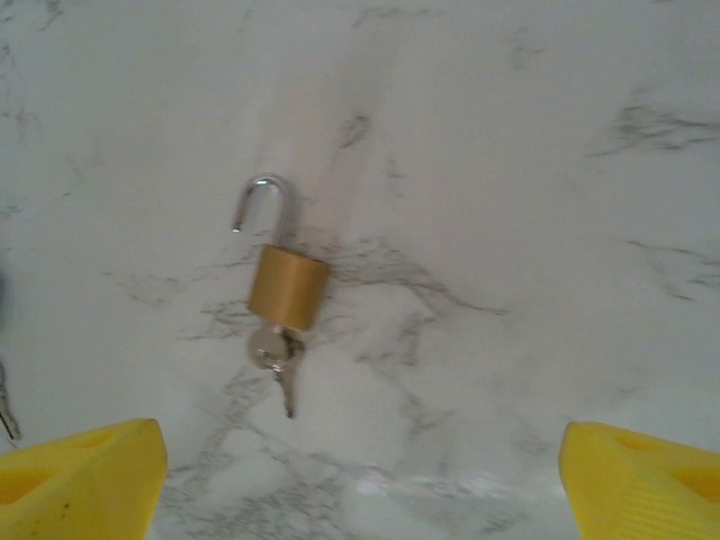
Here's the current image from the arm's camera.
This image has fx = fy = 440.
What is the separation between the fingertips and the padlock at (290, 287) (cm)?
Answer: 6.8
